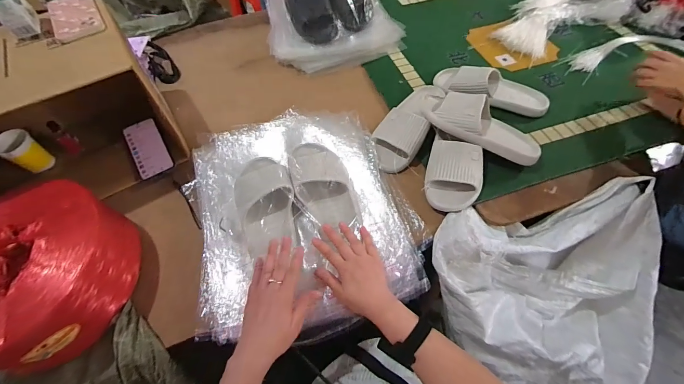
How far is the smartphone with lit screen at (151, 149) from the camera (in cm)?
69.9
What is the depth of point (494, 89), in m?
0.727
